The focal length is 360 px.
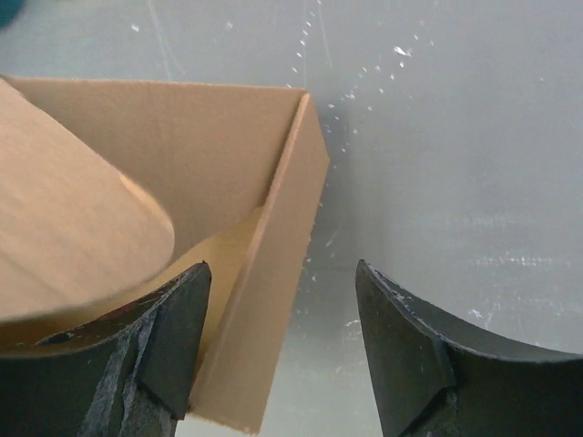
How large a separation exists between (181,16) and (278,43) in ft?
0.379

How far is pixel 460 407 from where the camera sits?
62 mm

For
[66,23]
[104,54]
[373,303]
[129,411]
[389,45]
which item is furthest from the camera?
[66,23]

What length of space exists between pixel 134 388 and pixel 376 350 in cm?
7.4

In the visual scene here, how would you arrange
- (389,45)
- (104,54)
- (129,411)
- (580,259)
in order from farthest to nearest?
(104,54) → (389,45) → (580,259) → (129,411)

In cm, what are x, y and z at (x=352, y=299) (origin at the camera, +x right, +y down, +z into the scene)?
(4.4, 5.7, 26.2)

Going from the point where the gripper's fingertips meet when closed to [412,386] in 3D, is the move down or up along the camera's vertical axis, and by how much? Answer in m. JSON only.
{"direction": "down", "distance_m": 0.019}

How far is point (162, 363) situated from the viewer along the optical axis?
9.2 cm

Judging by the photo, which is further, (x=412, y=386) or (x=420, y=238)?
(x=420, y=238)

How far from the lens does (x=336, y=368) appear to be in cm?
26.0

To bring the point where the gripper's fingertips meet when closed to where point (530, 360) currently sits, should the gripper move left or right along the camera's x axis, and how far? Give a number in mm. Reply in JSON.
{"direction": "right", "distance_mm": 34}

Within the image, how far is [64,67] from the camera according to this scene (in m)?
0.398

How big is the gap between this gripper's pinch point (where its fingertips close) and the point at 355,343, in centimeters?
13.7

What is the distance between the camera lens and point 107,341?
0.232ft

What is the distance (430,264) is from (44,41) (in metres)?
0.487

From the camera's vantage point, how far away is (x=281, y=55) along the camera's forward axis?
30.6 cm

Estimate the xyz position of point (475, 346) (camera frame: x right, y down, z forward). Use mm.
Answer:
(36, 25, 70)

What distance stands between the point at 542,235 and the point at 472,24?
0.518 ft

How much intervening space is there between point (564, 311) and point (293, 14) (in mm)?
302

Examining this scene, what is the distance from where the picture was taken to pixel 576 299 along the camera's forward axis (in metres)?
0.217

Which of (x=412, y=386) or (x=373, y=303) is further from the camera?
(x=373, y=303)

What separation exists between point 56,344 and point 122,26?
40.7 centimetres

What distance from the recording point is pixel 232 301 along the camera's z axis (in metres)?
0.139

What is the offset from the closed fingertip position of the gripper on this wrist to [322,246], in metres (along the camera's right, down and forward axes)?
(0.027, -0.001, 0.125)

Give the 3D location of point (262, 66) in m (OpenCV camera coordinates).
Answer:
(-0.025, -0.135, 0.311)

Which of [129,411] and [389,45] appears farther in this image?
[389,45]

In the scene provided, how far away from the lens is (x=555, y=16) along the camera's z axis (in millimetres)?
239
